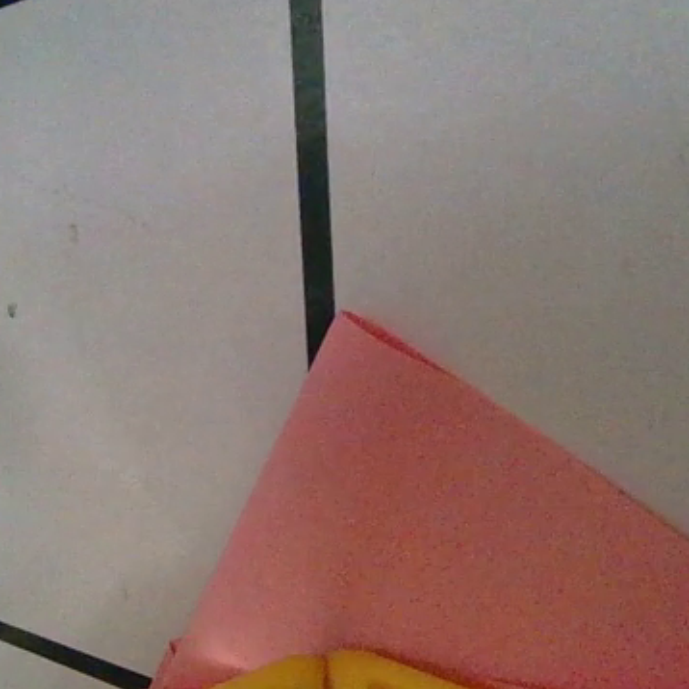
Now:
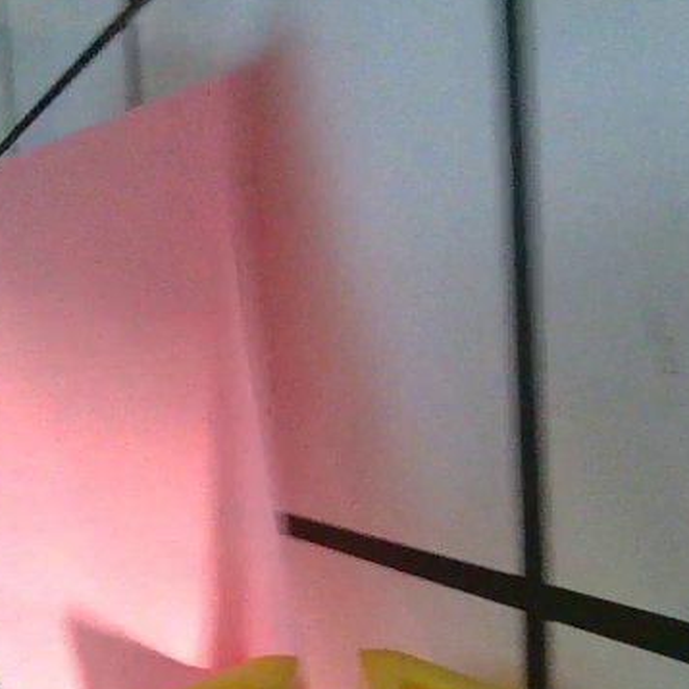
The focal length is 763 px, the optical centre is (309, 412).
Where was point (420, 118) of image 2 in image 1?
[220, 324]
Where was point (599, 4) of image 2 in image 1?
[402, 290]
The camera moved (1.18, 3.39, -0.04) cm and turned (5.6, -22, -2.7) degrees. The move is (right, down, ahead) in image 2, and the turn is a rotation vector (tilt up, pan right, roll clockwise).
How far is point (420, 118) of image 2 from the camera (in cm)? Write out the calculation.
Match in image 1: (220, 324)
Lens distortion: small
With the camera's turn undone = (220, 324) rotated by (-5.6, 22, 2.7) degrees = (521, 401)
Shift in y = 401 - 118 = 283 px
Pixels from centre = 401 - 412 = -11 px
Depth = (focal length × move down - pixels from centre × move ahead) / shift = (763 × 3.39 - (-11) × (-0.04)) / 283 = (2586.57 - 0.44) / 283 = 2586.13 / 283 = 9.1 cm
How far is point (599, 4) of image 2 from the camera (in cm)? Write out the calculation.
Match in image 1: (402, 290)
Lens distortion: small
With the camera's turn undone = (402, 290) rotated by (-5.6, 22, 2.7) degrees = (733, 368)
Shift in y = 368 - 4 = 364 px
Pixels from centre = 368 - 412 = -44 px
Depth = (focal length × move down - pixels from centre × move ahead) / shift = (763 × 3.39 - (-44) × (-0.04)) / 364 = (2586.57 - 1.76) / 364 = 2584.81 / 364 = 7.1 cm
